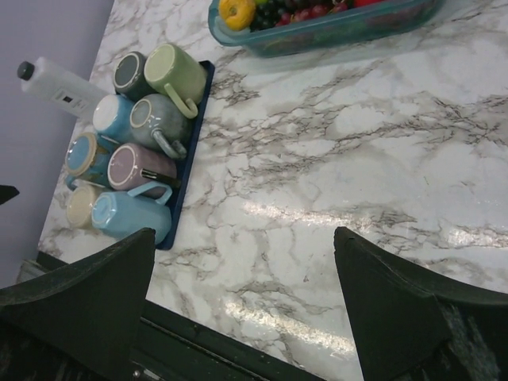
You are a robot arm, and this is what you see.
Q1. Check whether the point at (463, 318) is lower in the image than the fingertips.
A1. yes

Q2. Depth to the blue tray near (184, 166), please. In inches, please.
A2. 22.1

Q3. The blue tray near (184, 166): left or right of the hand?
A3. left

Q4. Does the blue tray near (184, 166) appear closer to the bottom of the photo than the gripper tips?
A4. no

